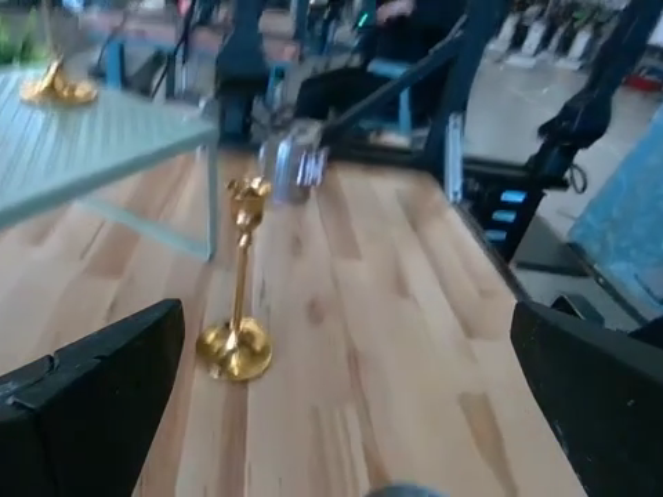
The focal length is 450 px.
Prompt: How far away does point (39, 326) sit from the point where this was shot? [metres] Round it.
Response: about 0.37 metres

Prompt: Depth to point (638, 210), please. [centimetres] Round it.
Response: about 235 centimetres

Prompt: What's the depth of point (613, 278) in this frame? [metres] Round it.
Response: about 2.46 metres

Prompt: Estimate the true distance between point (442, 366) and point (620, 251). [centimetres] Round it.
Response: about 248 centimetres

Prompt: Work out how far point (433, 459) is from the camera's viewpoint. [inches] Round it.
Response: about 14 inches

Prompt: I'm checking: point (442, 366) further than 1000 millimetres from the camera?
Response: nope

